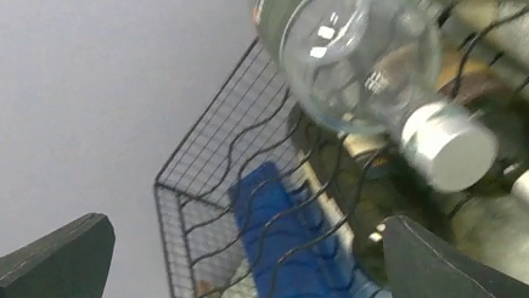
Input: Would a 0.37 m advance of the TCP along its approach vector fall short of the wine bottle at (375,190)?
[1] Yes [2] No
Output: [2] No
Input: Measure the sideways offset of the wine bottle at (375,190) from the jaws.
[1] 0.085 m to the right [2] 0.085 m to the left
Output: [1] 0.085 m to the right
